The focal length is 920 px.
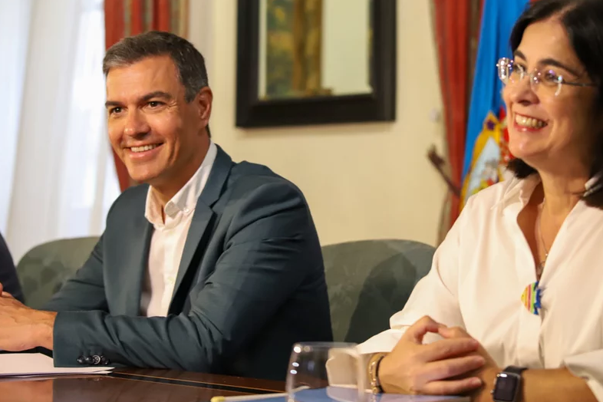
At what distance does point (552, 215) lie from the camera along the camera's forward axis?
6.02ft

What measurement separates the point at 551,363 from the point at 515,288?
0.54ft

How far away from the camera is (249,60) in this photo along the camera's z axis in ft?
14.0

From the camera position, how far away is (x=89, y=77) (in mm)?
4847

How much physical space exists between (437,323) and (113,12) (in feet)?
11.1

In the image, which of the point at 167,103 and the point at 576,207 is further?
the point at 167,103

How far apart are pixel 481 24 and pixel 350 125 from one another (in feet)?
2.77

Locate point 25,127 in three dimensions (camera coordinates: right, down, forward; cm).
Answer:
(-147, -39, 496)

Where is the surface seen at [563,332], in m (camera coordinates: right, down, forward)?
(0.47, 0.24, 1.65)

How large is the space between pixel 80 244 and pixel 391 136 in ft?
4.43

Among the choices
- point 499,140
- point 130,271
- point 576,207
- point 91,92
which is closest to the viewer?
point 576,207

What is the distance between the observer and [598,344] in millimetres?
1614

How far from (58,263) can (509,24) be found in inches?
77.4

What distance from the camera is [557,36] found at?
5.63 feet

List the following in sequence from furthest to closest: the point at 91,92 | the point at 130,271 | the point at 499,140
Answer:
the point at 91,92 > the point at 499,140 > the point at 130,271

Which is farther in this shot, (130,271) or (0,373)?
(130,271)

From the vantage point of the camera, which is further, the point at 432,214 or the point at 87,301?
the point at 432,214

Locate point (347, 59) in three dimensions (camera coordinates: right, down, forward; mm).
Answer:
(196, -610, 3952)

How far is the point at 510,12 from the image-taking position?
10.8ft

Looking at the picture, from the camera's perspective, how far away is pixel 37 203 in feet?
16.1

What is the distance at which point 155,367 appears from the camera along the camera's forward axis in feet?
6.58

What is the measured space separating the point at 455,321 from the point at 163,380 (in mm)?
597

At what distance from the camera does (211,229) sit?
230 centimetres
